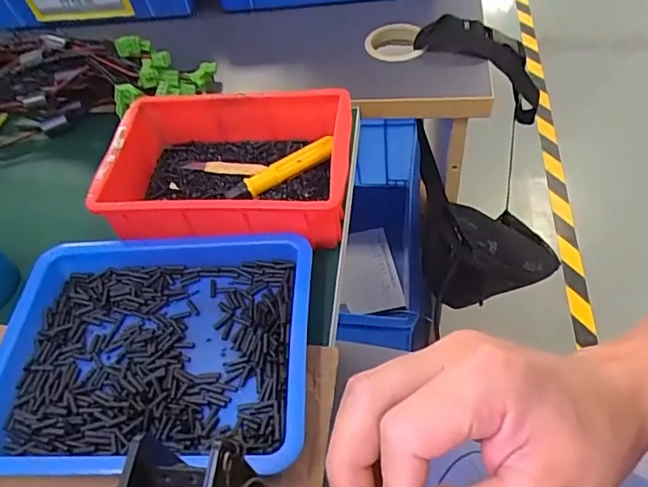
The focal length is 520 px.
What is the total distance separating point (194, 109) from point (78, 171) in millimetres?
151

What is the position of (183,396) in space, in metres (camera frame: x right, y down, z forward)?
(-0.093, 0.101, 0.341)

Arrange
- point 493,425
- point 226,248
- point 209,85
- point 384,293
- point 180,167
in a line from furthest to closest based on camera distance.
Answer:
point 384,293 > point 209,85 > point 180,167 > point 226,248 > point 493,425

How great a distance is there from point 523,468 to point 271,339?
0.639 ft

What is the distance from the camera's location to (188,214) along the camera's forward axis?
1.268ft

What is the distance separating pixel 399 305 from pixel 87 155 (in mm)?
757

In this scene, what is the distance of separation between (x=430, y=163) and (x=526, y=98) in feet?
0.42

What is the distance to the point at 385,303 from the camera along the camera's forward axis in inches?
44.22

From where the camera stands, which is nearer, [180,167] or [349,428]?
[349,428]

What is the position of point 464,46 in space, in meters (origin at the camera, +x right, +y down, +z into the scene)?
(0.147, -0.206, 0.542)

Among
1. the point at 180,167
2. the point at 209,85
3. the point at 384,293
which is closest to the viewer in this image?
the point at 180,167

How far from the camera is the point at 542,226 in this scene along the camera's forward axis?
138.0cm

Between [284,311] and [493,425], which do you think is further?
[284,311]

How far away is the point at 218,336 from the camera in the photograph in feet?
1.22

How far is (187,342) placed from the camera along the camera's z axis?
1.210 ft

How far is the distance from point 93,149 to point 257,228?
0.791ft

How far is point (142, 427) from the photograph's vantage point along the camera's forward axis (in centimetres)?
32.5

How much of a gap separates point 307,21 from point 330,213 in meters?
0.41

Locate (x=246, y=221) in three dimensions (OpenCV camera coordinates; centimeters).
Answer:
(-5.8, -1.6, 38.4)

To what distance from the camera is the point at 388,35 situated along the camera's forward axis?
594 millimetres

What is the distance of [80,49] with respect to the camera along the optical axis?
51.7 centimetres

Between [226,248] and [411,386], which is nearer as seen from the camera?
[411,386]

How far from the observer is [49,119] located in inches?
21.20
